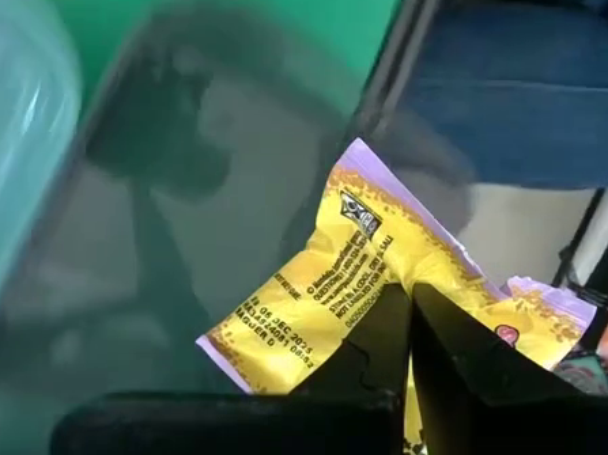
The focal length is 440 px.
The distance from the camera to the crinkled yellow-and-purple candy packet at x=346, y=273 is 102 millimeters.
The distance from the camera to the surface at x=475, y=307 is 101 millimeters.
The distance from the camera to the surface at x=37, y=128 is 179 millimeters.
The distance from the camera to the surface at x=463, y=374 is 61 millimeters.
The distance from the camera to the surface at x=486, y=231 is 1520 millimeters.
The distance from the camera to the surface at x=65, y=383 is 221 millimeters.
